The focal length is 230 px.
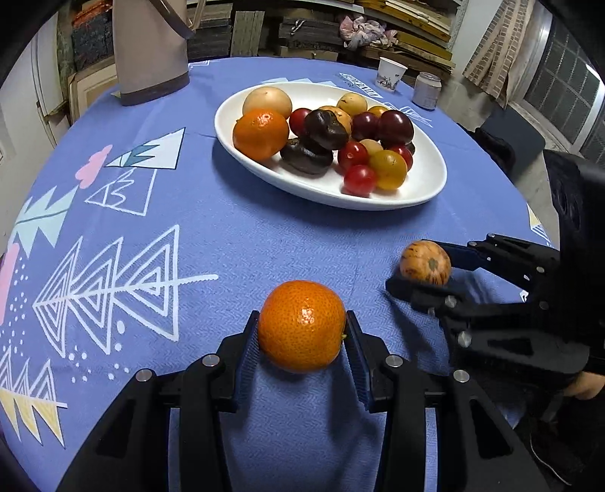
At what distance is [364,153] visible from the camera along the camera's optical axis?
0.188m

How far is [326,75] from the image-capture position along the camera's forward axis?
42.6 cm

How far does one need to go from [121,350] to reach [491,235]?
11.14 inches

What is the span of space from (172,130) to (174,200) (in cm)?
13.9

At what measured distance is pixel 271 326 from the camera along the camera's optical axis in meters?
0.096

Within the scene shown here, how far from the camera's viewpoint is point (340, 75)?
45.1 centimetres

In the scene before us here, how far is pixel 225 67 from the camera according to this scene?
0.387 meters

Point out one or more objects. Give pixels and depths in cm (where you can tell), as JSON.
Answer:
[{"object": "blue tablecloth", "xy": [212, 242], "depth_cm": 15.8}, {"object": "brick-patterned curtain", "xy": [495, 49]}, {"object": "white plate", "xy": [423, 197], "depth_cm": 16.5}]

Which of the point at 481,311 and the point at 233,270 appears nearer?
the point at 481,311

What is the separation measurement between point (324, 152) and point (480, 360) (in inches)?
7.35

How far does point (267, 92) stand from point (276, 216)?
117 mm

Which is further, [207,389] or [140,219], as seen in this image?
[140,219]

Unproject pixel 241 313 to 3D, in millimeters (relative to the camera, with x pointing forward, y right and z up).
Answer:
(135, -38, -34)

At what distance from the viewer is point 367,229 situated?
0.609 feet

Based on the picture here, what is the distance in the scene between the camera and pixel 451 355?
88 millimetres

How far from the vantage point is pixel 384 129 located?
197 mm

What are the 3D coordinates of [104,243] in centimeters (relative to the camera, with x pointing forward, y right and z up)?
(14.0, -16.5, 1.2)
